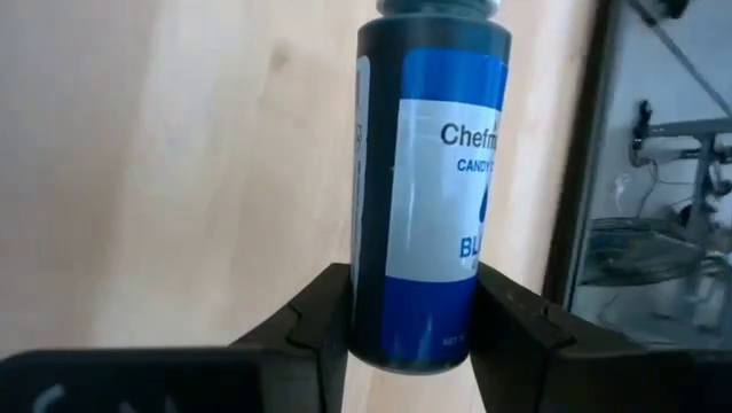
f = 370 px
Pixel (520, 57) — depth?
Approximately 263 mm
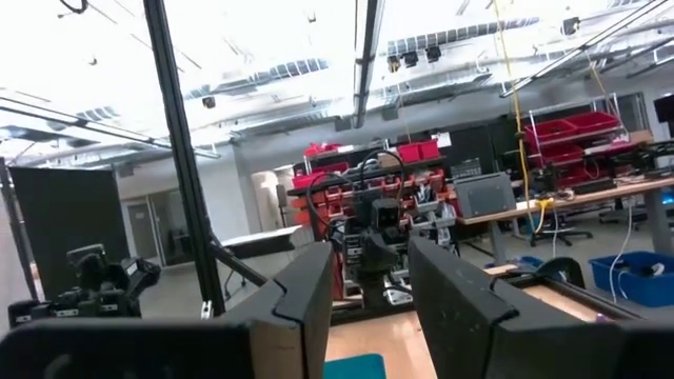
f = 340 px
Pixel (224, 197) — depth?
Approximately 5008 mm
